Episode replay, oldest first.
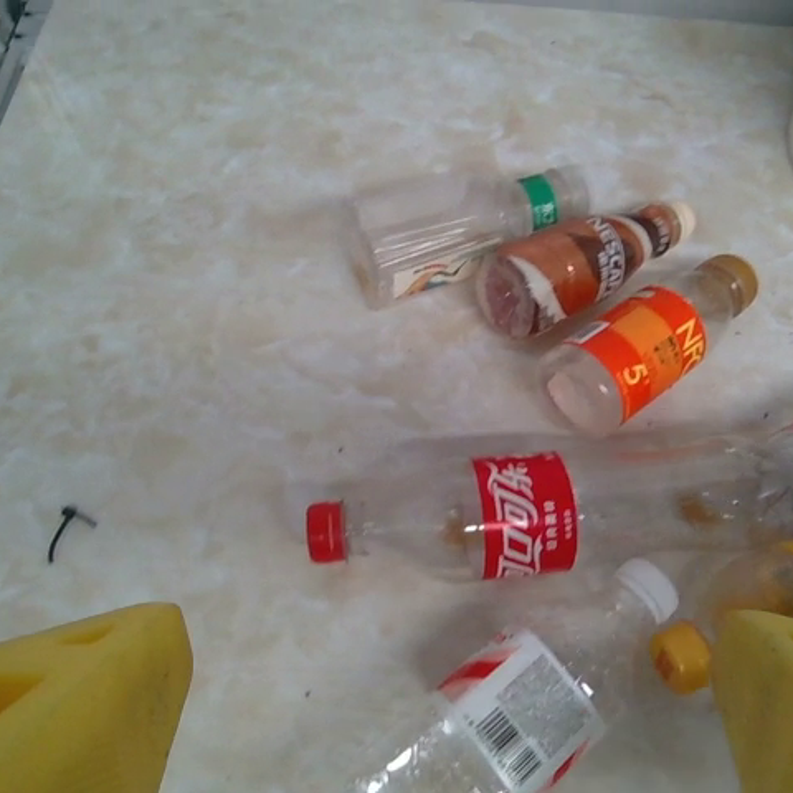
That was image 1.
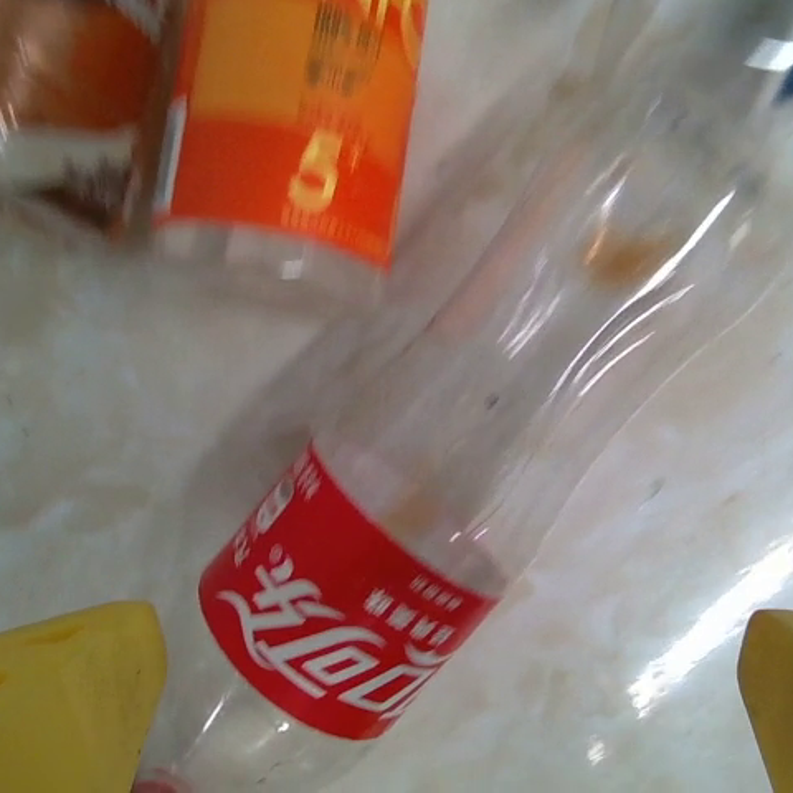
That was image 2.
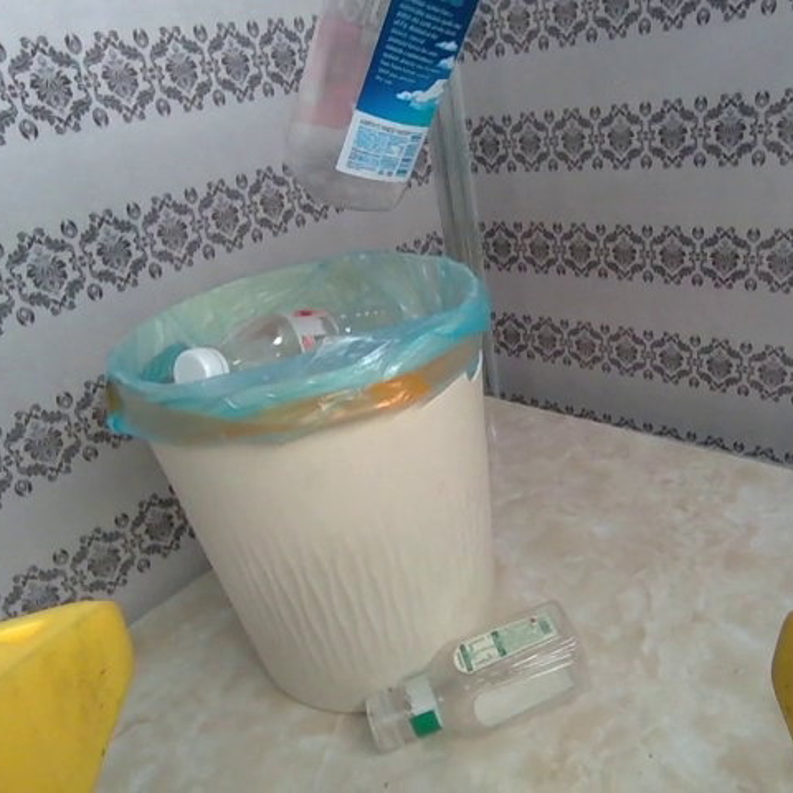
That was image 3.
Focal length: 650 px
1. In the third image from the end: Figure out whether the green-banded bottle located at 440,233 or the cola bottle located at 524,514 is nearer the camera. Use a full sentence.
Between the cola bottle located at 524,514 and the green-banded bottle located at 440,233, the lens is nearest to the cola bottle.
